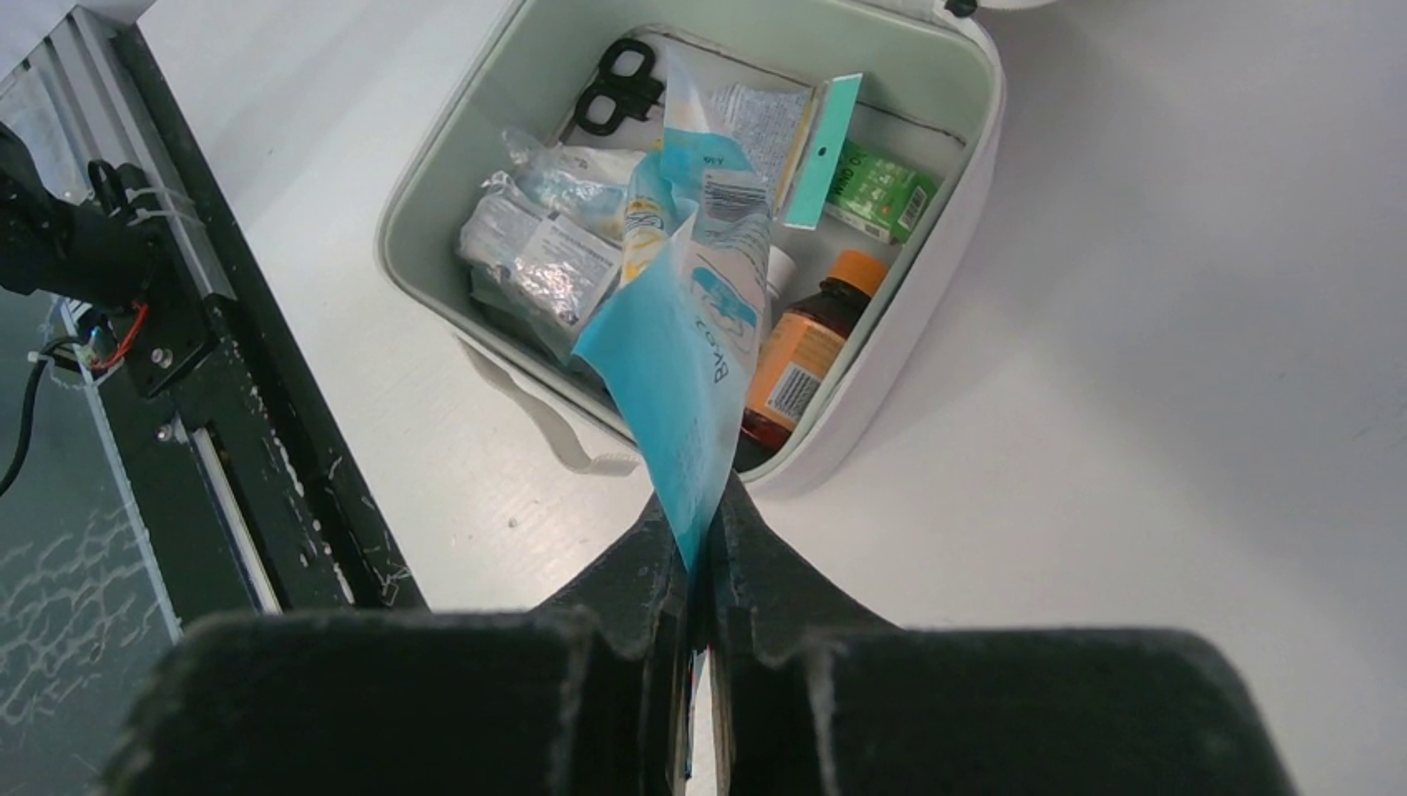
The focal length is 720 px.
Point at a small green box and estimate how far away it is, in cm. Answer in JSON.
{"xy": [876, 189], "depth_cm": 34.5}
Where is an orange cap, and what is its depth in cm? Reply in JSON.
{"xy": [858, 271], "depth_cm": 32.5}
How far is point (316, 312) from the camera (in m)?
0.476
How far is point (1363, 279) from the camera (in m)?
0.299
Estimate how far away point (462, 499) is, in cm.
41.2
